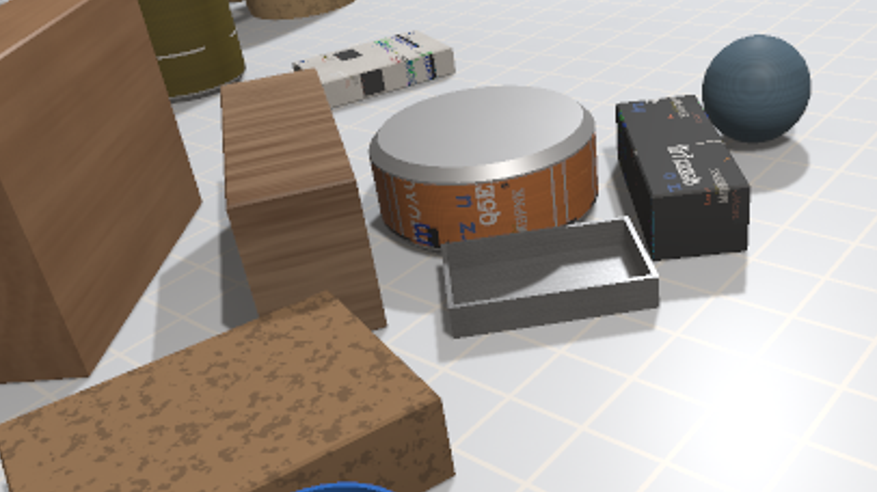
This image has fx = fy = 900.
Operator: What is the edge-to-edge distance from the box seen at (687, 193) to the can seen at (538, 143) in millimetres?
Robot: 12
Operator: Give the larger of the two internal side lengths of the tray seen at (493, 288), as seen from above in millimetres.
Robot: 62
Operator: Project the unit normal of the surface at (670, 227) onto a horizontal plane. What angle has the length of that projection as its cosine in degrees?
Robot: 0
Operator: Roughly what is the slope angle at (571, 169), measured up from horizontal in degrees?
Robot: 89
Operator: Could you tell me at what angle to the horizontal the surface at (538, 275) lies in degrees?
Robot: 0
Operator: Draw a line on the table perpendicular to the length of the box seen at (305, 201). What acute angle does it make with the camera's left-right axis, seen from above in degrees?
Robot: 8
